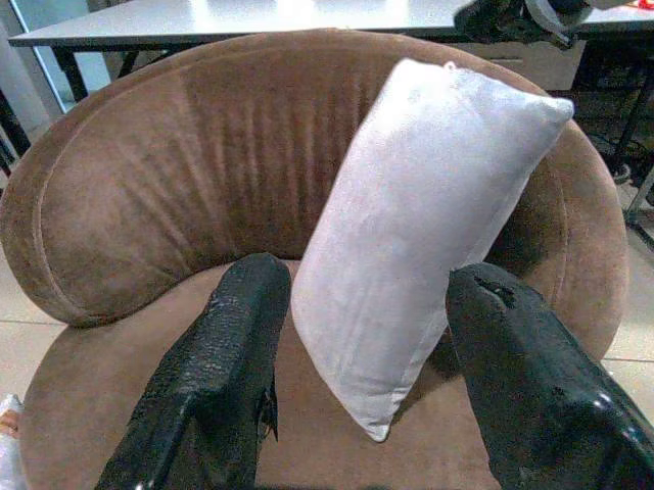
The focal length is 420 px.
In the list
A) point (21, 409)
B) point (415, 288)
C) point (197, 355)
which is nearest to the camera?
point (197, 355)

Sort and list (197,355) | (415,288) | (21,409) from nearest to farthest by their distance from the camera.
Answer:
(197,355)
(415,288)
(21,409)

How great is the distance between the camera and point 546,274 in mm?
494

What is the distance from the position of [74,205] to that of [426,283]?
20.48 inches

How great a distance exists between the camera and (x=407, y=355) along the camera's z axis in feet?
1.541

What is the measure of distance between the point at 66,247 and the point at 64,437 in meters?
0.261

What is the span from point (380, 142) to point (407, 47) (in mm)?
291

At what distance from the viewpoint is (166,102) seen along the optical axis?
68.2cm

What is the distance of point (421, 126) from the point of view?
1.421 feet

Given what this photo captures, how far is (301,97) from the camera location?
0.688 metres

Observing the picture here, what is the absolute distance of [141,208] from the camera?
67.5 centimetres

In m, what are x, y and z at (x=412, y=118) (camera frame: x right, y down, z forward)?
(0.087, -0.135, 0.445)

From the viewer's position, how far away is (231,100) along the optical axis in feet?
2.277

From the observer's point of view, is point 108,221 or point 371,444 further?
point 108,221

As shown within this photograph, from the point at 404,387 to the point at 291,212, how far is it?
0.370m

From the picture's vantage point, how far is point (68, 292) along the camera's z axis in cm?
62.9

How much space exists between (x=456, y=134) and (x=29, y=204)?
589 millimetres

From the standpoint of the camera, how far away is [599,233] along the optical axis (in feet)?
1.572

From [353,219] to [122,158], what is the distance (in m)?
0.406

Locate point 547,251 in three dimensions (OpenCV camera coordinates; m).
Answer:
(0.257, 0.008, 0.494)

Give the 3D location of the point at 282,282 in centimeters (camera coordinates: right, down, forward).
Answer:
(-1.1, 0.8, 9.3)

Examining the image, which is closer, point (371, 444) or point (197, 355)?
point (197, 355)

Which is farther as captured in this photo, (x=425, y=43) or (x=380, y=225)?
(x=425, y=43)
